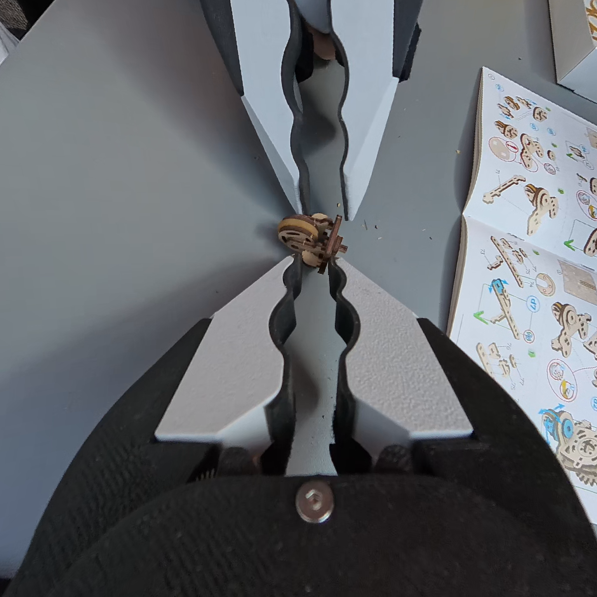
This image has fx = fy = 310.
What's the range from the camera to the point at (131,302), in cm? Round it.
Roughly 15 cm
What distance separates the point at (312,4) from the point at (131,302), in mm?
Roughly 160 mm
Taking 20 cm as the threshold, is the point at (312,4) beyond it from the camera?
Nope
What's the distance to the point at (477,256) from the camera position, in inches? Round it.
Roughly 7 in
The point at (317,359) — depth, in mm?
Roughly 156 mm
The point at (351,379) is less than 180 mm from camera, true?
Yep
